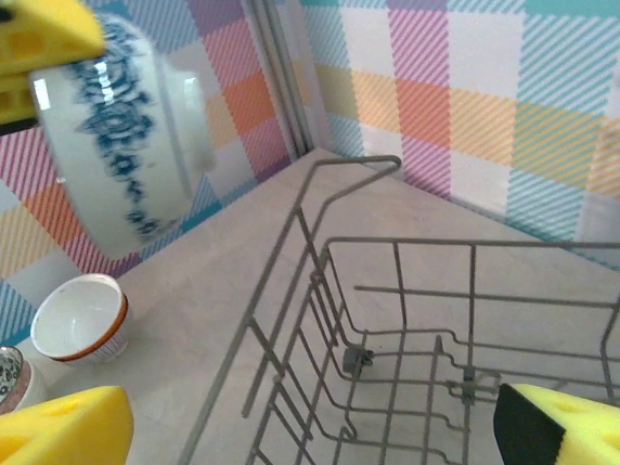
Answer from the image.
To line the hand up with the blue-and-white flowered ceramic bowl at pixel [123, 116], how far left or right, and how far up or down, in mm? -> The offset is 70 millimetres to the left and 47 millimetres up.
Looking down the gripper's axis, how far ahead of the tips is the blue-and-white flowered ceramic bowl at pixel [123, 116], in mm? -> Around 95 millimetres to go.
